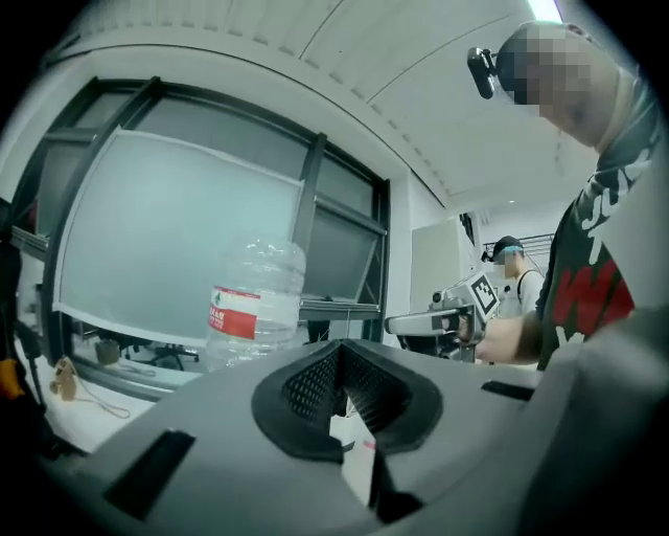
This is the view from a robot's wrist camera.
Find the distance between the surface at x=345, y=265 and the camera. Write numbers in words. one hundred forty-one centimetres
Find the distance between the bottle at x=256, y=305 and the camera. Write numbers in words. thirty-two centimetres
Less than 60 centimetres from the camera: is that where the surface at x=368, y=219 is? (Y/N) N
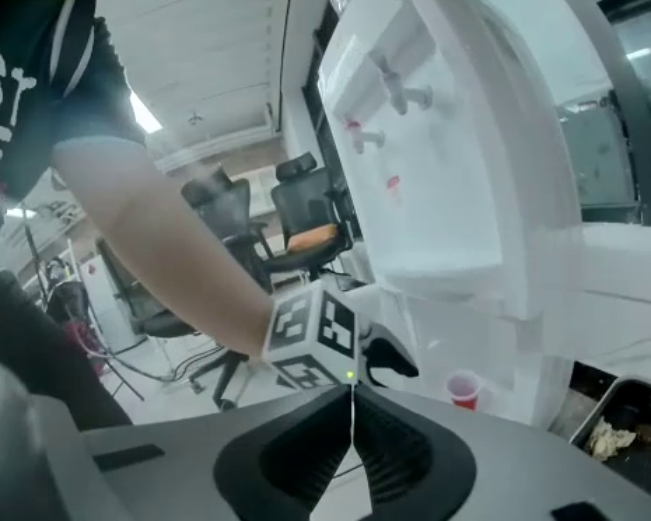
Find the distance between the surface at x=436, y=278 and the camera. Write numbers in words. twenty-three centimetres
Find the distance between the surface at x=370, y=228 and the camera. Write numbers in words. thirty-eight centimetres
Less than 36 centimetres from the camera: is that where the surface at x=242, y=391 is? (Y/N) N
